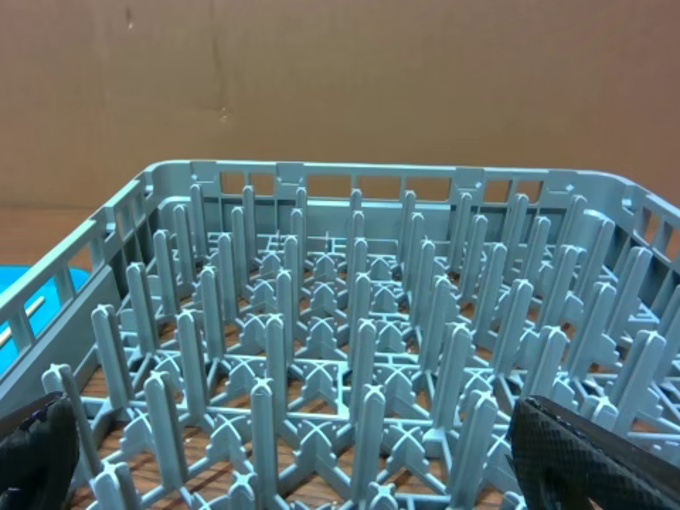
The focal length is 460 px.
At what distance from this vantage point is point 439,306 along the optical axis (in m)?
0.319

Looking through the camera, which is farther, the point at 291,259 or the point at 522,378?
the point at 291,259

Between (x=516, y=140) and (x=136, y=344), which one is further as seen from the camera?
(x=516, y=140)

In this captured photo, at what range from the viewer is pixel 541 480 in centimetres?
8.9

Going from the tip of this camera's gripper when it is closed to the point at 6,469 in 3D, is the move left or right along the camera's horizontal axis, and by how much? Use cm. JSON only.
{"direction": "left", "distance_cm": 4.3}

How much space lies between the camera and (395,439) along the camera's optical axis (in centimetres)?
27.7

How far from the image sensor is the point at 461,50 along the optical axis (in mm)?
530

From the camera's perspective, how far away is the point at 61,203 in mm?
606

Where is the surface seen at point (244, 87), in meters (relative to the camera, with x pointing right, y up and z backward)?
(-0.115, 0.201, -0.541)

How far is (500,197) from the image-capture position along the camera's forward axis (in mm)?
497

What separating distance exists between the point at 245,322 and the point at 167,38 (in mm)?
359

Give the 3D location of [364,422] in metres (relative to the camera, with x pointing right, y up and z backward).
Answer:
(0.011, -0.080, -0.222)

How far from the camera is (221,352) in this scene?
13.73 inches

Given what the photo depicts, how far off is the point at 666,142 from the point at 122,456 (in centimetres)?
66.2

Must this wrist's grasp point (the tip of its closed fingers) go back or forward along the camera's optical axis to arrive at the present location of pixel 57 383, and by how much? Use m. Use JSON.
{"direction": "forward", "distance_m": 0.119}

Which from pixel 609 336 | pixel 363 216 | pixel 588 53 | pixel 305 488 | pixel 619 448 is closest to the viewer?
pixel 619 448

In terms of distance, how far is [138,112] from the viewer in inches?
21.70

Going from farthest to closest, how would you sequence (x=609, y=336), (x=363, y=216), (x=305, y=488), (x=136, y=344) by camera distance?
(x=363, y=216) > (x=609, y=336) > (x=136, y=344) > (x=305, y=488)

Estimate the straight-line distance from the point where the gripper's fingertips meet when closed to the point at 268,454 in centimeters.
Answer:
15.7

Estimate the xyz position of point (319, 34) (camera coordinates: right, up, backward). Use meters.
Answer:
(-0.024, 0.249, -0.517)

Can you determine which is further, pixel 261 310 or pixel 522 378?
pixel 261 310

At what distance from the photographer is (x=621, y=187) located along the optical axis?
0.466m

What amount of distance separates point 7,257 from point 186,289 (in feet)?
0.798

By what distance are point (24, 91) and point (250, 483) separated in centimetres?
56.4

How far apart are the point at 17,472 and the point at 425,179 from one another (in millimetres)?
452

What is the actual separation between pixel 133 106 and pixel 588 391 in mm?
555

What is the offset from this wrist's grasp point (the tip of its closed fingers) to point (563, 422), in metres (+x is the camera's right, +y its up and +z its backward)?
(0.048, 0.005, 0.011)
